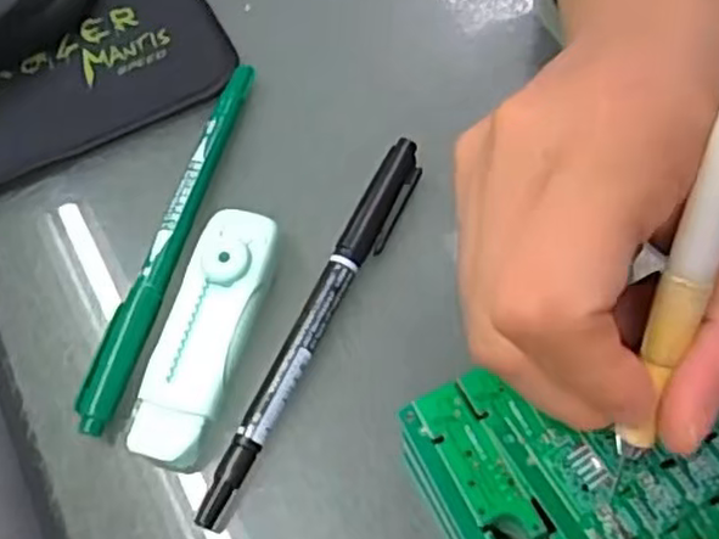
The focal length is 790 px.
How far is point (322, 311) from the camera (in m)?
0.25
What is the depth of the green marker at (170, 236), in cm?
27.2
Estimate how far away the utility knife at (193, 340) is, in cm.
25.1
